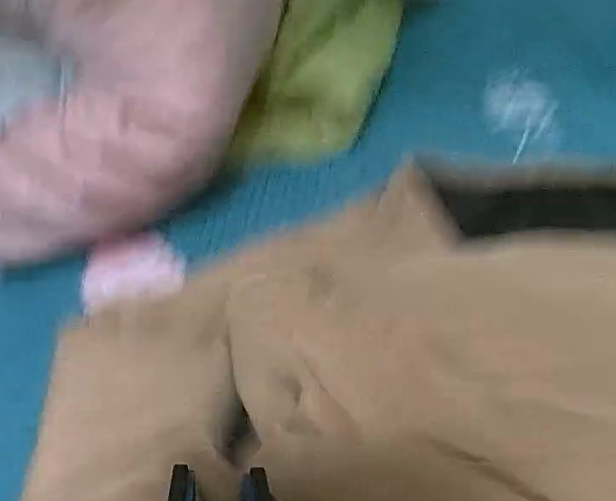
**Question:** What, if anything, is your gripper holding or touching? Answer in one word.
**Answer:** Fabric

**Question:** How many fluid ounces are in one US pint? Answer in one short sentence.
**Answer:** There are 16 US fluid ounces in one US pint.

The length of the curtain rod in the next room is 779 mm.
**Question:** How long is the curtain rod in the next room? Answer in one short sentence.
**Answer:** The curtain rod is 779 mm long.

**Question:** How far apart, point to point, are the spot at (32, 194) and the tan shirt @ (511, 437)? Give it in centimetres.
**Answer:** 31.9 centimeters

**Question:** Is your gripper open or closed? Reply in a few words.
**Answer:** It is open.

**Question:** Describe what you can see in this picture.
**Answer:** A blurry view shows a large piece of tan fabric on a blue-green surface, with pink and yellow-green soft-looking items behind it and two dark gripper tips at the bottom edge.

